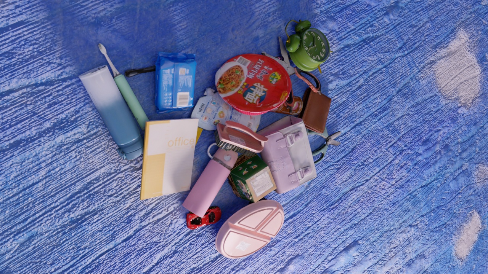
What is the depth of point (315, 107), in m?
1.062
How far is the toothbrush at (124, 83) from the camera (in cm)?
81.6
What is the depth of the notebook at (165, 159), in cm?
87.7
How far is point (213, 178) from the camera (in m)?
0.911
